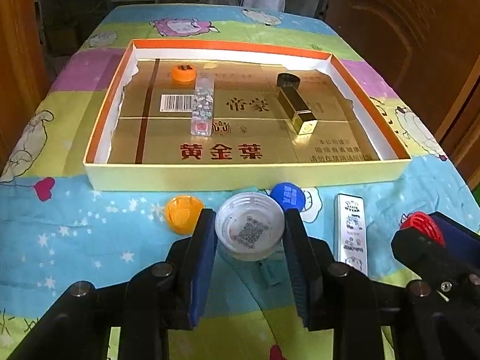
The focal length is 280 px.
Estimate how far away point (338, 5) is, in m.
1.077
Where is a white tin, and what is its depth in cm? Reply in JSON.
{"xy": [351, 231], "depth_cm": 20.5}
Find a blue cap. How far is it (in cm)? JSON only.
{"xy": [288, 194], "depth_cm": 21.9}
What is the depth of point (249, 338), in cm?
14.5
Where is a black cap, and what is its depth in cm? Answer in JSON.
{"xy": [288, 79], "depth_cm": 34.5}
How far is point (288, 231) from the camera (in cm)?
10.5
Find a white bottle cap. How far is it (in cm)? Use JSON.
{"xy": [250, 226], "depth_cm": 11.9}
